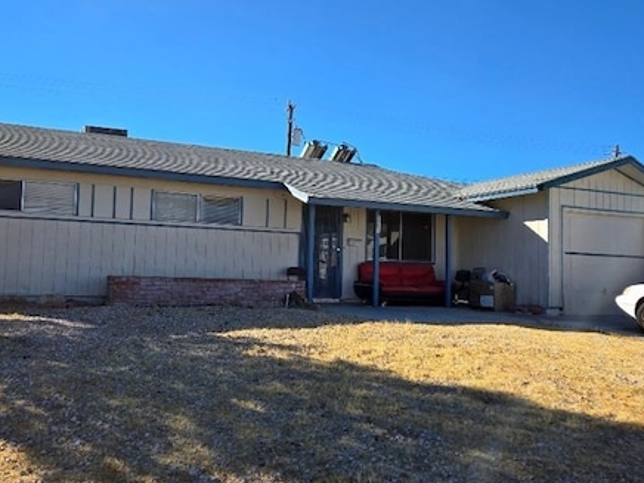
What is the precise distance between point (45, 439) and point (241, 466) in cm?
136

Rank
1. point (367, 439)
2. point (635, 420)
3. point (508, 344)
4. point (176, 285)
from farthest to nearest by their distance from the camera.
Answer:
point (176, 285), point (508, 344), point (635, 420), point (367, 439)

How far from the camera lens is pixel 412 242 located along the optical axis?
15136mm

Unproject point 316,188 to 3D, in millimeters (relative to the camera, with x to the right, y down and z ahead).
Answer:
(-131, -1125, 12794)

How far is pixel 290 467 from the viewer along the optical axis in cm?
361

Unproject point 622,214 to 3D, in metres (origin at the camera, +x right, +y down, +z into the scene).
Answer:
(6.76, -0.61, 14.40)

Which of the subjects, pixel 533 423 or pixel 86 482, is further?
pixel 533 423

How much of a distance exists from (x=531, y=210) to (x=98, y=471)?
12.1 m

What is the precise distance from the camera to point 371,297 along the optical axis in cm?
1364

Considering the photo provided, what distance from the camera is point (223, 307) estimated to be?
1061 cm

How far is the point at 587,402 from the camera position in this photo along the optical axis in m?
5.41

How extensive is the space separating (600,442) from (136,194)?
9360 millimetres

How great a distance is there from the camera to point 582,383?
610 centimetres

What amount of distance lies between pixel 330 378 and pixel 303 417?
1180mm

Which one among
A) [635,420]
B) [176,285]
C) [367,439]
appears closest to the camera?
[367,439]

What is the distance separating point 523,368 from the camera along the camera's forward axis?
6540 millimetres

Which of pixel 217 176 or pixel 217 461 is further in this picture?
pixel 217 176

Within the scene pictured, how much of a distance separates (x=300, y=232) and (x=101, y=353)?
751cm

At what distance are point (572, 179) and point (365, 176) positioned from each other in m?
5.01

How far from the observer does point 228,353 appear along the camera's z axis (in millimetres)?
6500

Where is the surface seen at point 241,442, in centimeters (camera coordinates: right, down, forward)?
(-53, 131, 393)

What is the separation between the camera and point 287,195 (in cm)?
1326

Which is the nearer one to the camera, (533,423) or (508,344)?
(533,423)
